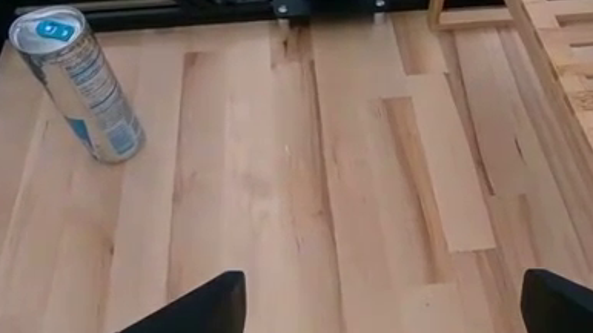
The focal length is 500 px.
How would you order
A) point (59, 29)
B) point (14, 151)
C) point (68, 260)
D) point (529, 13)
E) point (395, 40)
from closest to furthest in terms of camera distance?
point (529, 13) → point (59, 29) → point (68, 260) → point (14, 151) → point (395, 40)

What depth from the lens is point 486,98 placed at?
0.49 meters

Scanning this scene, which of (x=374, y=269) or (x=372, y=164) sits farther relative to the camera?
(x=372, y=164)

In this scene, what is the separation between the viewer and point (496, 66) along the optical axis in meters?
0.52

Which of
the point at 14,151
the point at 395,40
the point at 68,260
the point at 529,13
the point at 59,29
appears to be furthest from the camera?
the point at 395,40

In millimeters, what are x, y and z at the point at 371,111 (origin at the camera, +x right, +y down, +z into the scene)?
(75, -54, 492)

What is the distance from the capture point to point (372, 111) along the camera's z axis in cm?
49.2

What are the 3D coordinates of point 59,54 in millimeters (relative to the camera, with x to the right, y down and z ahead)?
(-166, -78, 372)

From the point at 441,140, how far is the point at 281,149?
0.497 feet

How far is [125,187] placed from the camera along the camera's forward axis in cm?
45.9

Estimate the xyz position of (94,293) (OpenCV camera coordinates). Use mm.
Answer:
(-158, 101, 401)

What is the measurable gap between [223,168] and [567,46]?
0.30 meters

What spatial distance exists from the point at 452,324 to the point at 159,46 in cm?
41.5

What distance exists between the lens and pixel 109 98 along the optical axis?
421mm

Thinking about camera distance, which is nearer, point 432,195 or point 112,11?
point 432,195

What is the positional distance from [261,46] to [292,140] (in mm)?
133

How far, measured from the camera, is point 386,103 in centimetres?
49.6

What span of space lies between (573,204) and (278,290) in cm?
26.8

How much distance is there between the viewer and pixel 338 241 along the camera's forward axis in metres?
0.41

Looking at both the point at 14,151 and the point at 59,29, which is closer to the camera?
the point at 59,29

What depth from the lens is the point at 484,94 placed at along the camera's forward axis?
1.628 feet

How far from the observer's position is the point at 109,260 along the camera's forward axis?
418 mm

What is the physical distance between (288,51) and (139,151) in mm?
188
